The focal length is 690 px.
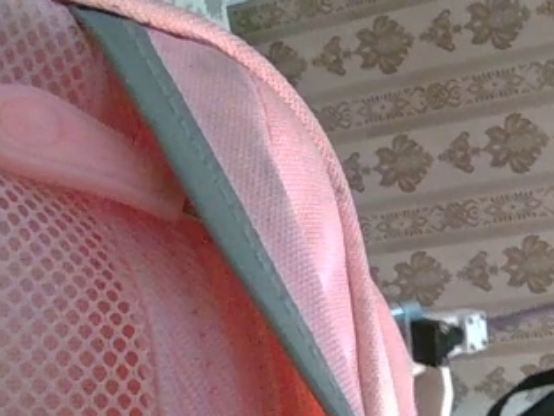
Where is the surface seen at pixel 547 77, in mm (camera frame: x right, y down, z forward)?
(303, -148, 754)

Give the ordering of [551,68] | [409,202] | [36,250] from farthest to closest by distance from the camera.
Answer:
[409,202]
[551,68]
[36,250]

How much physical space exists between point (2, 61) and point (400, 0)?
76.3 centimetres

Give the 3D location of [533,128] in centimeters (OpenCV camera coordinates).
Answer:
(29.1, -9.2, 76.3)

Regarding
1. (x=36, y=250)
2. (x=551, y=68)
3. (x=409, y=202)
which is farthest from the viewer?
(x=409, y=202)

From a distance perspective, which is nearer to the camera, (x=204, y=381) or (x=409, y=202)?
(x=204, y=381)

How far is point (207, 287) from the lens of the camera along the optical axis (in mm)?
117

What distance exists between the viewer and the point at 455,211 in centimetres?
80.3

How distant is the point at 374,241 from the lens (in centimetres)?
84.5

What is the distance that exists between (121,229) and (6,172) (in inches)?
0.72

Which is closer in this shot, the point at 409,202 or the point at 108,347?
the point at 108,347

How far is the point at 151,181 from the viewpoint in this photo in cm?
11.4

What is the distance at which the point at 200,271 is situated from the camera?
0.117 meters

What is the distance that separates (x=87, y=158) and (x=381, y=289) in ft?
2.483

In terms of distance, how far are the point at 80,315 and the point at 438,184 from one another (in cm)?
73.7

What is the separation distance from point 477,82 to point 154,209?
2.397 feet

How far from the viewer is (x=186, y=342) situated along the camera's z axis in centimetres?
11.4

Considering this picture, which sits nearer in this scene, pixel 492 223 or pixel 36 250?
pixel 36 250

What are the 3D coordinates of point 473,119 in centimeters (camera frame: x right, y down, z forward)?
(22.8, -10.3, 79.0)

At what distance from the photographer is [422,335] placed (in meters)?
0.334

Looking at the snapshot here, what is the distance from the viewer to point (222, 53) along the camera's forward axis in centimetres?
11.8

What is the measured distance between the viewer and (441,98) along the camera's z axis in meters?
0.803
